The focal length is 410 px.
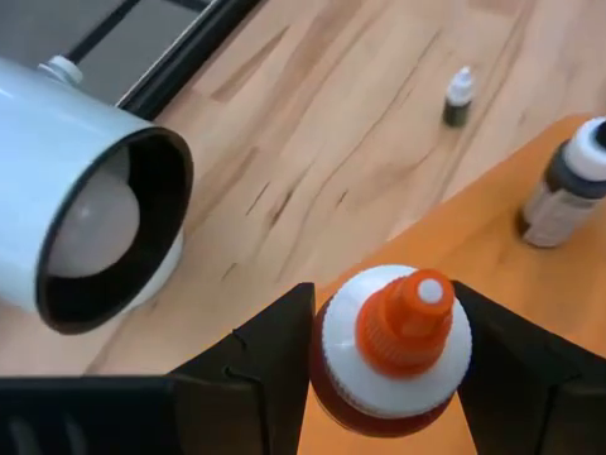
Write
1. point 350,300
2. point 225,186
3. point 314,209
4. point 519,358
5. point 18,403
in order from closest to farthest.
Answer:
point 18,403 < point 519,358 < point 350,300 < point 314,209 < point 225,186

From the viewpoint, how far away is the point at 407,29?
0.361 metres

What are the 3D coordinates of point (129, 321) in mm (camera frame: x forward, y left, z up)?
(290, 117, -64)

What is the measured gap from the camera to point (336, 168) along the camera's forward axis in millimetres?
312

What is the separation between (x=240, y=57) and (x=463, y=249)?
0.263m

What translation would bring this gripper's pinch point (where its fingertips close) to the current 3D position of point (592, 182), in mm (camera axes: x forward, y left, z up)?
(76, -119, 42)

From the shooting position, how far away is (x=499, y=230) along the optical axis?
0.266m

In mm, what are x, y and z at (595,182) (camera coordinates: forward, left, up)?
(183, -142, 22)

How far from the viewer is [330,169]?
312 millimetres

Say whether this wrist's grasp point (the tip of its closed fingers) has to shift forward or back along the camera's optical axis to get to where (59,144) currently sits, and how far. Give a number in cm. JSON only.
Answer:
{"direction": "forward", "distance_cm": 6.0}

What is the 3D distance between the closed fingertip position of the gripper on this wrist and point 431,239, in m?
0.179

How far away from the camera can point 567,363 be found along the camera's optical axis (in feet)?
0.192

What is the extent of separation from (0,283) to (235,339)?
150 millimetres

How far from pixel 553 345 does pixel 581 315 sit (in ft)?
0.710

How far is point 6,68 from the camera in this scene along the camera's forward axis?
7.79 inches

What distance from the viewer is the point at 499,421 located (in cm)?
7.0

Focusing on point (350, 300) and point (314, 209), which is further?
point (314, 209)

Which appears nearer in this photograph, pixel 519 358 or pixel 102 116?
pixel 519 358

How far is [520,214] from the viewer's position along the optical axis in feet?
0.875

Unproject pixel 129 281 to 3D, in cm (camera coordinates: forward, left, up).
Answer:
(23.4, 9.4, -2.9)

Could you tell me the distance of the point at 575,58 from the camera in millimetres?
315

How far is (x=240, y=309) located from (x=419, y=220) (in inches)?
5.39

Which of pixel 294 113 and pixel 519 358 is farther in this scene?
pixel 294 113

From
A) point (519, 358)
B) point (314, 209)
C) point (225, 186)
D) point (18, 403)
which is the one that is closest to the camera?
point (18, 403)

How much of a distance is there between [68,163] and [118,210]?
0.154 feet

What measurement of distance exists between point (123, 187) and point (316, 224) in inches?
5.16

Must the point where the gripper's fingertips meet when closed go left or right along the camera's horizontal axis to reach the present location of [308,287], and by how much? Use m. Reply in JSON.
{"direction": "left", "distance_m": 0.020}
